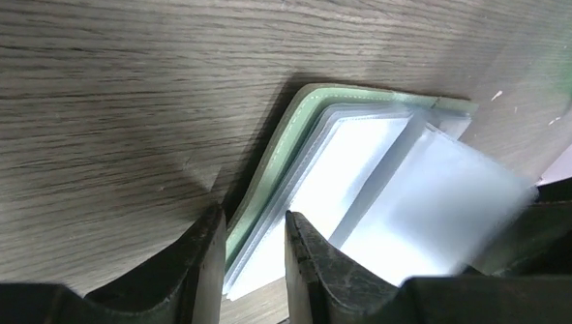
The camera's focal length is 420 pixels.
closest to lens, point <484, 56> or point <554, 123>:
point <484, 56>
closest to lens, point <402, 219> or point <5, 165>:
point <5, 165>
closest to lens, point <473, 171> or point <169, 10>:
point <169, 10>
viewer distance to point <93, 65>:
8 cm
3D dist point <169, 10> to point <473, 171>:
15 cm
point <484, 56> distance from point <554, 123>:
31 cm
